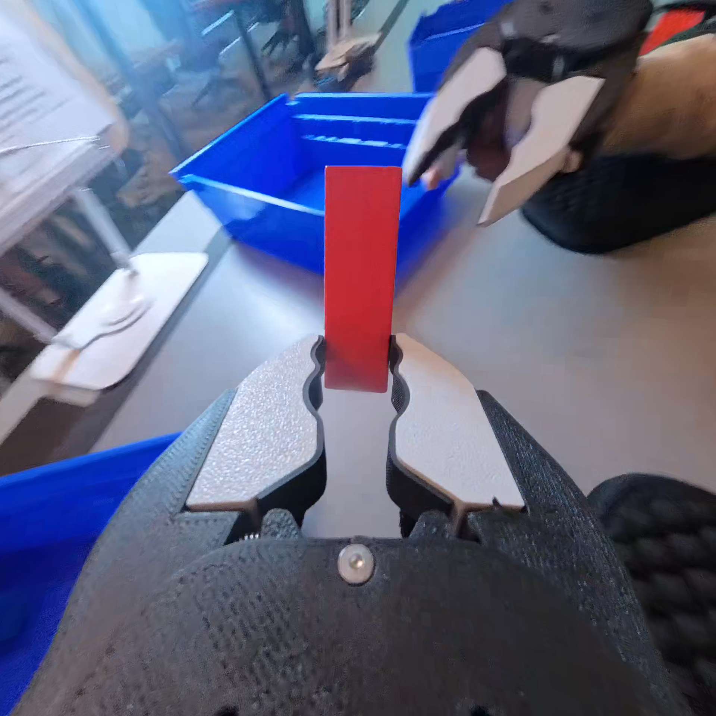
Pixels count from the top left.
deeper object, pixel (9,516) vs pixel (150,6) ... Pixel (150,6).
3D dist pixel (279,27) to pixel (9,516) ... 5339 millimeters.
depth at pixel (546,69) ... 186 millimeters.
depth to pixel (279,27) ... 3593 millimeters.
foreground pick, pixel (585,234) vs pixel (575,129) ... Pixel (575,129).
